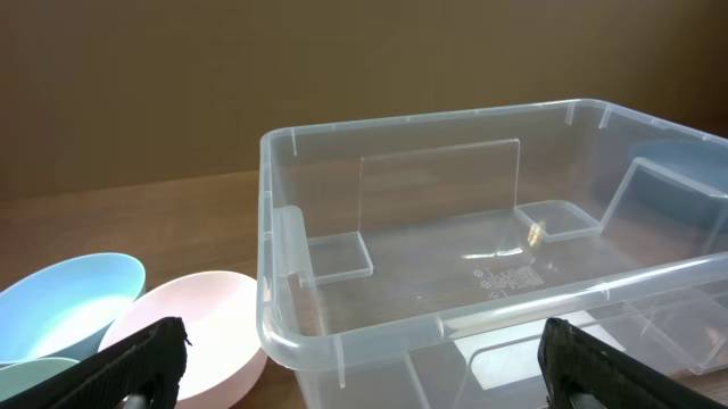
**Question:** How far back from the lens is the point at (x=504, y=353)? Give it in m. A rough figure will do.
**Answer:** Approx. 0.19 metres.

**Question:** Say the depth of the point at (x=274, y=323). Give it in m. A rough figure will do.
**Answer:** Approx. 0.15 metres.

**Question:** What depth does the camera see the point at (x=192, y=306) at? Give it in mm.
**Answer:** Approx. 308 millimetres.

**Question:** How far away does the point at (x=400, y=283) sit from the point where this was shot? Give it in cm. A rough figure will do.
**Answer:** Approx. 37 centimetres.

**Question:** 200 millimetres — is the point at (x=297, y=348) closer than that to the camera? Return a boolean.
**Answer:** True

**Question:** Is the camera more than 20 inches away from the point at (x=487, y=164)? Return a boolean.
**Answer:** False

